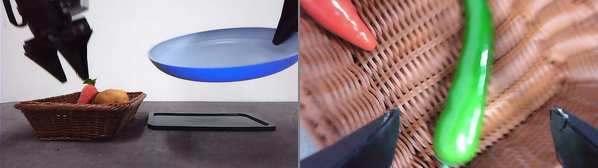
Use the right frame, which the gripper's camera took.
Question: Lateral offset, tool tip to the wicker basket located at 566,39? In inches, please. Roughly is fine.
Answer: Right: 3 in

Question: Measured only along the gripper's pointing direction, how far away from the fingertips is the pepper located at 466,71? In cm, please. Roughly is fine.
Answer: 7 cm

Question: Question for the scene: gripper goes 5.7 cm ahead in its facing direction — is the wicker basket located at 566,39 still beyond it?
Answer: Yes

